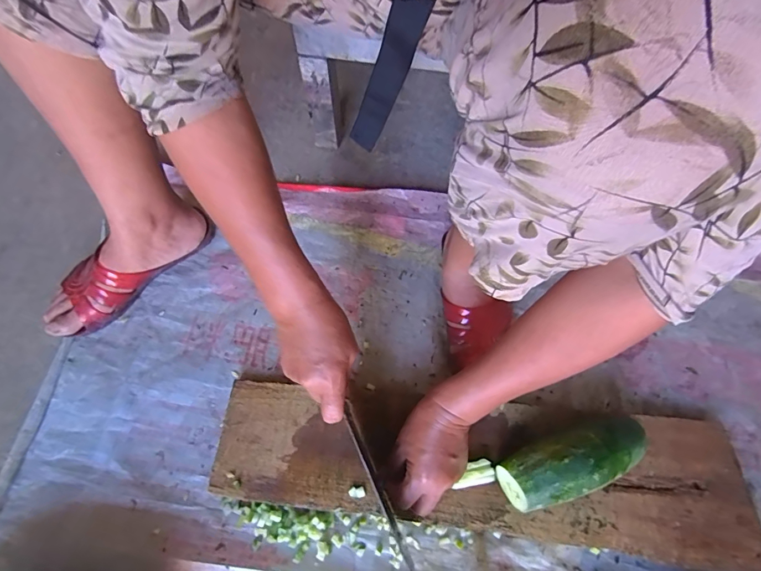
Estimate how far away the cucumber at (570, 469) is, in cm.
45.5
